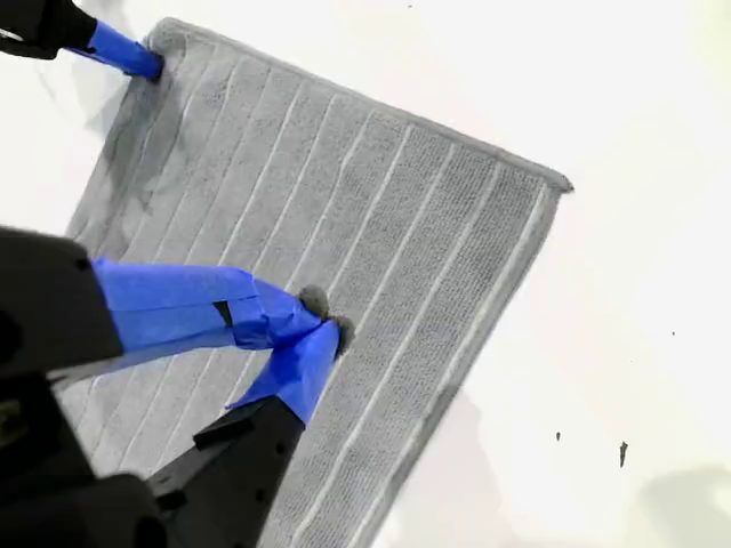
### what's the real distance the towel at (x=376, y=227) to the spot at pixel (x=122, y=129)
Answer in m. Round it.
about 0.20 metres

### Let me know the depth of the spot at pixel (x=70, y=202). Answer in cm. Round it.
about 35 centimetres

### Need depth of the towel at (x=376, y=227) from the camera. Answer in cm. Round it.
about 24 centimetres

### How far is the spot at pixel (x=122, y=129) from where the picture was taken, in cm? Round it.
about 33 centimetres

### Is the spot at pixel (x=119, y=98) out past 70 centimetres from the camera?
no

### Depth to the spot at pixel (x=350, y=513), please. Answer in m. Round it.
about 0.24 metres

